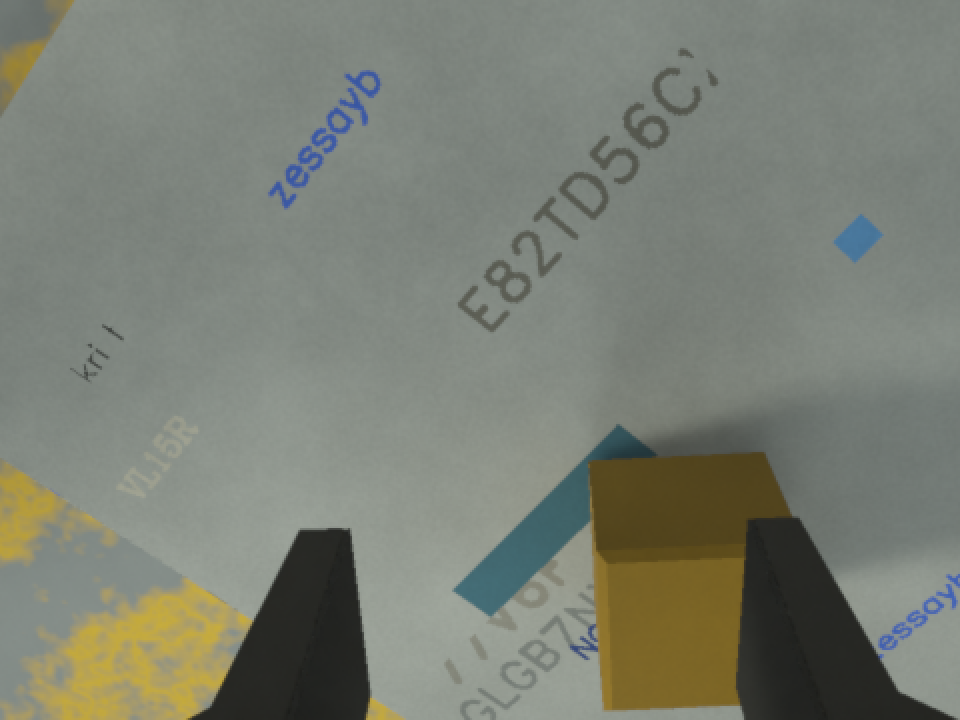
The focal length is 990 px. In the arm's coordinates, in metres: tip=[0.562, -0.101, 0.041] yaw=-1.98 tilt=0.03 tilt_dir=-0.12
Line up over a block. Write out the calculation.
Block: pixel (673, 573)
Spot straight below the gripper: (548, 413)
Offset right in the picture: about 0.018 m
Offset up in the picture: about -0.011 m
Picture right, in the arm's axes = (cos(yaw), sin(yaw)) = (cos(-1.98), sin(-1.98)) = (-0.398, -0.917)
Picture up, in the arm's axes = (-sin(yaw), cos(yaw)) = (0.917, -0.398)
Move = offset right * picture right + offset up * picture up = 0.018 * (-0.398, -0.917) + (-0.011) * (0.917, -0.398) = (-0.017, -0.012) m
Goal = tip + move = (0.562, -0.101) + (-0.017, -0.012) = (0.545, -0.113) m
Distance to move = sqrt((-0.017)^2 + (-0.012)^2) = 0.021 m
Already lined up (within 0.02 m)? 0.021 >= 0.02, so no
